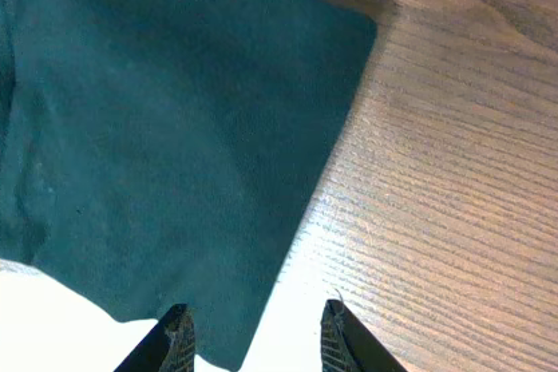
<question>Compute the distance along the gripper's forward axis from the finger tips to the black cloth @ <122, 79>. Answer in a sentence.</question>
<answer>I'd say 13.7 centimeters.</answer>
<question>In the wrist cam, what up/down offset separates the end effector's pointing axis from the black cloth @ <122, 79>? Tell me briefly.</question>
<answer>Roughly 2.7 centimeters up.</answer>
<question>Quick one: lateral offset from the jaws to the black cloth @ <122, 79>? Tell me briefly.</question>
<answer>About 6.4 centimeters to the left, I think.</answer>
